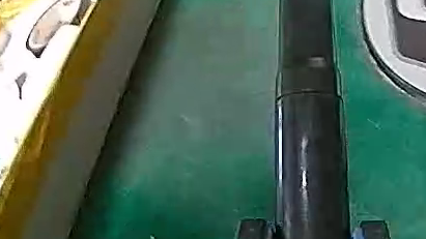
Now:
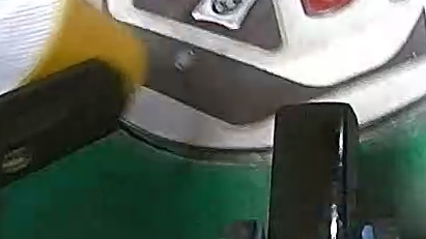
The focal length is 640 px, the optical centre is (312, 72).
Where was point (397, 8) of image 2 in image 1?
out of view
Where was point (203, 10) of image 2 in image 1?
out of view
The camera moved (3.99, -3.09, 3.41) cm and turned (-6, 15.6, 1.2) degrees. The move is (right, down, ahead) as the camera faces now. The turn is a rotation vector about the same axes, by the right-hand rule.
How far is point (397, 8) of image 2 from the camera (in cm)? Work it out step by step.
In image 1: out of view, so can't triangulate
Depth ≈ 18.3 cm
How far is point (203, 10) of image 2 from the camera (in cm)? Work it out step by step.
In image 1: out of view, so can't triangulate
Depth ≈ 21.4 cm
